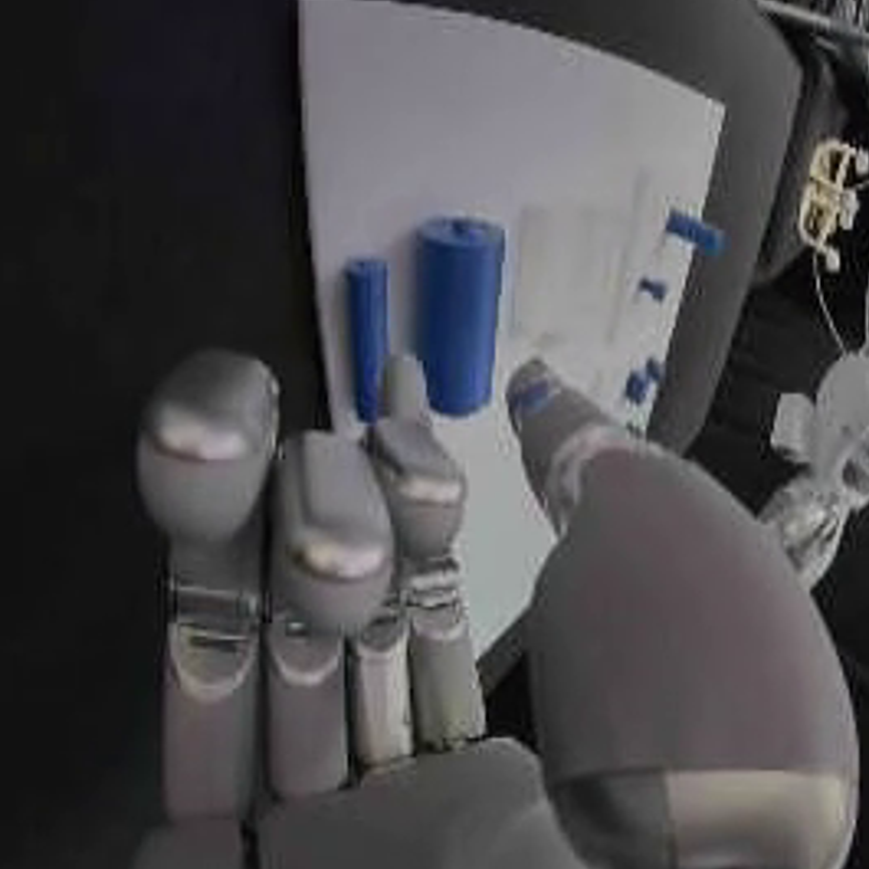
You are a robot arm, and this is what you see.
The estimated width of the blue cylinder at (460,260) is 30 mm.
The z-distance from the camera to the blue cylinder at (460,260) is 147 mm.
